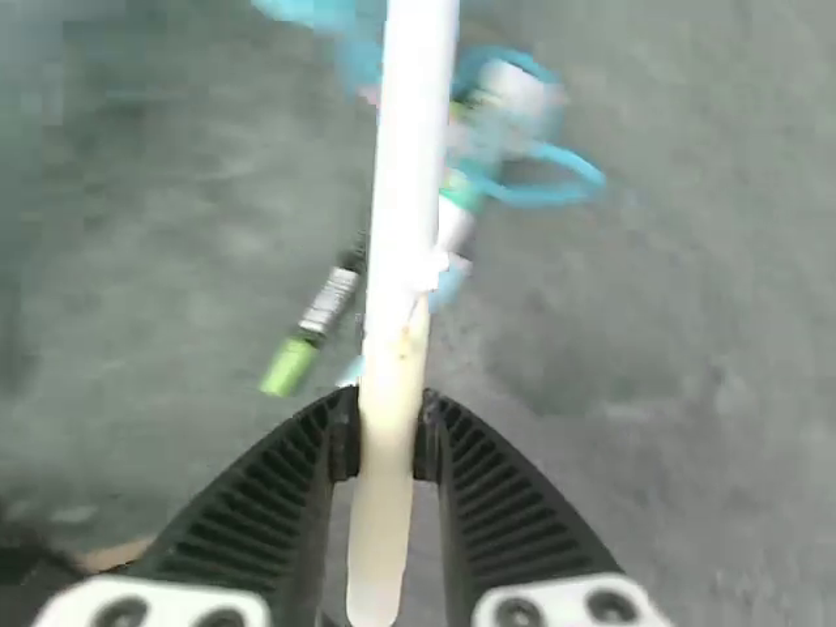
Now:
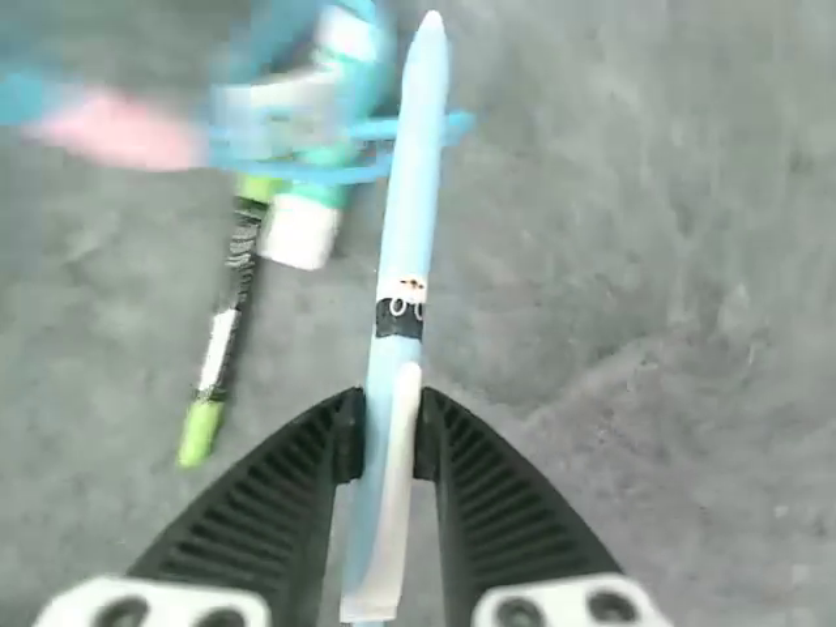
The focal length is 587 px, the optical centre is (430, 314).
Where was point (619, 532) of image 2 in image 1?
hidden
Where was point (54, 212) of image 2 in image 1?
[209, 132]
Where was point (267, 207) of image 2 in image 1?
hidden
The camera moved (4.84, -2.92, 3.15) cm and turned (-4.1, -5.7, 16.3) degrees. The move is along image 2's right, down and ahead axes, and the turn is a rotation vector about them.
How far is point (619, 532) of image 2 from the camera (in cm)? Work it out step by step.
Same point in image 1: hidden, so can't triangulate
Estimated depth ≈ 23.7 cm
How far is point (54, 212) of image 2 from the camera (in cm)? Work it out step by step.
Same point in image 1: (209, 132)
Lens distortion: small
Without the rotation = (209, 132) rotated by (4.1, 5.7, -16.3) degrees = (222, 154)
Disparity in x = 222 - 54 = 168 px
Pixels from centre = 222 - 430 = -208 px
Depth = (focal length × move right - pixels from centre × move ahead) / disparity = (587 × 4.84 - (-208) × 3.15) / 168 = (2841.08 - (-655.2)) / 168 = 3496.28 / 168 = 20.8 cm
